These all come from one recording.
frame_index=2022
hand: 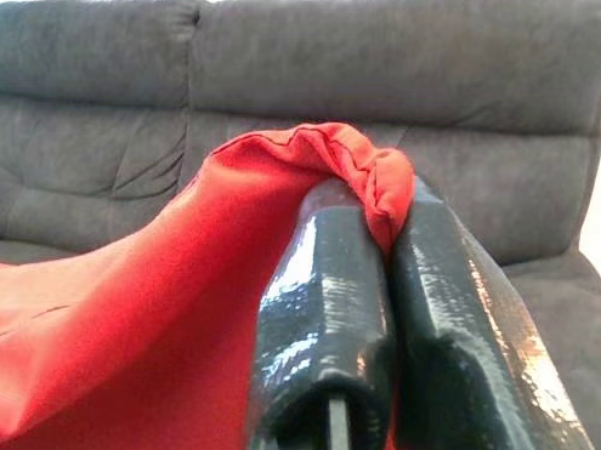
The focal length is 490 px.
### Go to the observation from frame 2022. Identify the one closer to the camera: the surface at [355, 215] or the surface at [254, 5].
the surface at [355, 215]

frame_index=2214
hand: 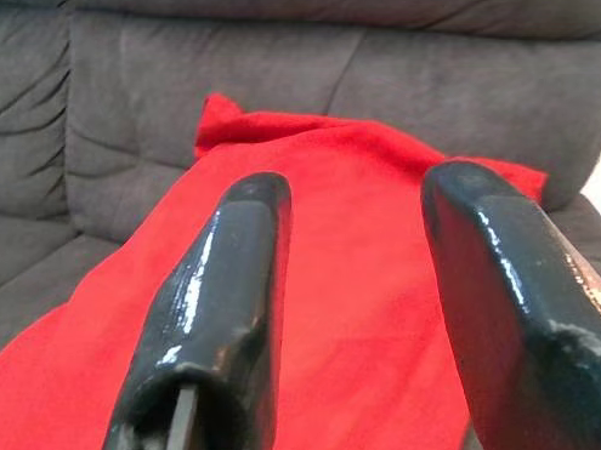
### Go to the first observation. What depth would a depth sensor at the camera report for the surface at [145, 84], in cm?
about 89.9 cm

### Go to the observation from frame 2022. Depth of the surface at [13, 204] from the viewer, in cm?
about 99.7 cm

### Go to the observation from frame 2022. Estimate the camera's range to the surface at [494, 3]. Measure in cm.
about 68.4 cm

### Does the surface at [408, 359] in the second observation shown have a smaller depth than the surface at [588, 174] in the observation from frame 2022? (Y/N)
Y

